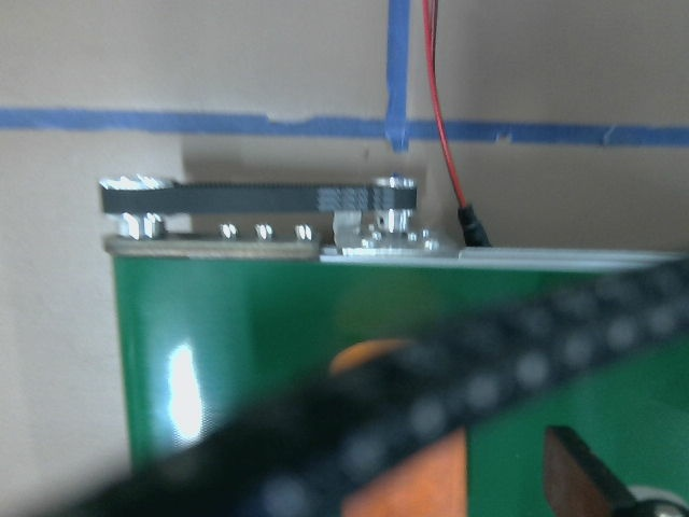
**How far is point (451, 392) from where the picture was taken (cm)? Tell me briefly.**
Point (451, 392) lies at roughly 14.7 centimetres from the camera.

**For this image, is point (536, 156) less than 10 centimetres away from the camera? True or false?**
False

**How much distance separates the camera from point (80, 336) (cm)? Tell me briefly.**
Seen from the camera, point (80, 336) lies at a depth of 26.6 centimetres.

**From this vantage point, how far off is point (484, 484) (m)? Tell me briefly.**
From the viewpoint of this photo, point (484, 484) is 0.209 metres away.

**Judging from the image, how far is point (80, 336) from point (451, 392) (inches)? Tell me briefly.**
Going straight from point (80, 336) to point (451, 392) covers 8.3 inches.

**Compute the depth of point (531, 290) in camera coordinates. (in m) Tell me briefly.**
The range from the camera to point (531, 290) is 0.189 metres.

